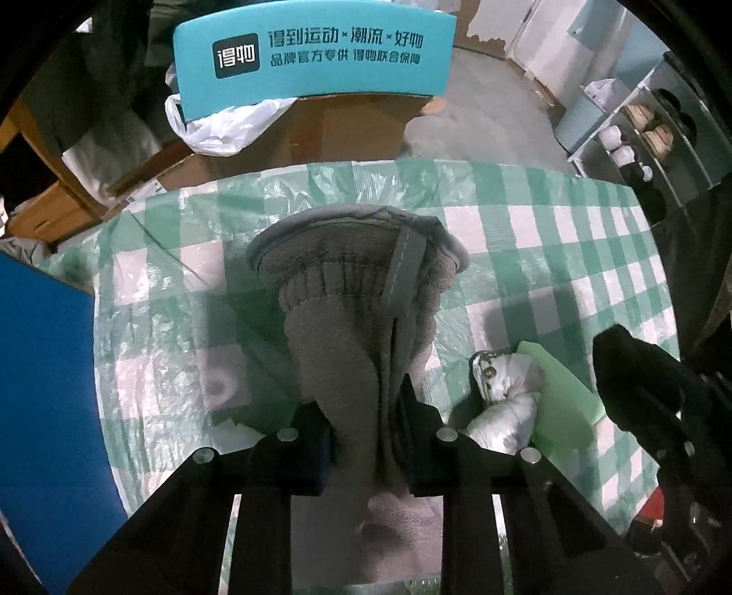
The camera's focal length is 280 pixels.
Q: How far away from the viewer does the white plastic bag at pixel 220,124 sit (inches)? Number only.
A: 9.5
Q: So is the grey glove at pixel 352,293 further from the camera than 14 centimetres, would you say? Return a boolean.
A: False
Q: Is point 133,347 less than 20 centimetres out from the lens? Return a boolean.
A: True
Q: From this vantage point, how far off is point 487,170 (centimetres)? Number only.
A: 18.1
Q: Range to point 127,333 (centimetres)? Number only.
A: 12.3
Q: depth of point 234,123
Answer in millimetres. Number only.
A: 245
